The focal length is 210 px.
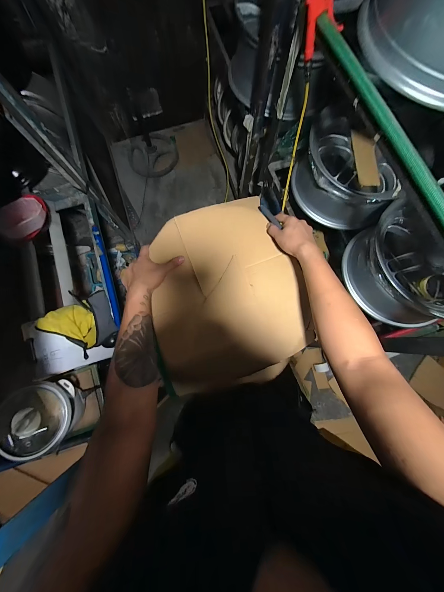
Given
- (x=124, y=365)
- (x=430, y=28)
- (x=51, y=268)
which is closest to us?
(x=124, y=365)

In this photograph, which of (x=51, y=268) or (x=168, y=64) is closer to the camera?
(x=51, y=268)

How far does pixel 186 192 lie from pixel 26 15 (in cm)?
120.4

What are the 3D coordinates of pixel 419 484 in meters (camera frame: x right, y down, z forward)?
(0.190, 0.181, 0.203)

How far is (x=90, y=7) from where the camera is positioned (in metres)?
1.205

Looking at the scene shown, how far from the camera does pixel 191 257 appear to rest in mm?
538

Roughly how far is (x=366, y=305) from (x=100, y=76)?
7.439 ft

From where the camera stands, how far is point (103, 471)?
0.243 m

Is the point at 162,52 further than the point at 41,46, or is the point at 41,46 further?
the point at 162,52

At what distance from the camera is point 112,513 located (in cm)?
21.5

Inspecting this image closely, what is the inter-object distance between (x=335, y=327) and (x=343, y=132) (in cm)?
96.6

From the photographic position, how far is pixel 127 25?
53.47 inches

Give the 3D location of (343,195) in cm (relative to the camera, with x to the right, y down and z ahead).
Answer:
(47.6, -39.4, 82.2)

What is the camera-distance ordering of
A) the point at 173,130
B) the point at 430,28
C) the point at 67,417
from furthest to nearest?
the point at 173,130, the point at 67,417, the point at 430,28

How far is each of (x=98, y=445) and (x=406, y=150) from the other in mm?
732

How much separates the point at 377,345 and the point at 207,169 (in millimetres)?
1992

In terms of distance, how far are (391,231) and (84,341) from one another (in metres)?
1.215

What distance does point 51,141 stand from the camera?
78.5cm

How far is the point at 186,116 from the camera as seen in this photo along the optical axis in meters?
1.941

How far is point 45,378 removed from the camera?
784mm

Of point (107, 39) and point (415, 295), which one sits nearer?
point (415, 295)

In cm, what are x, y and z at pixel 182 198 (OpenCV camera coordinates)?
(-35.2, -87.7, 188.5)

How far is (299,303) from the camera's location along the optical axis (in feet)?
1.634
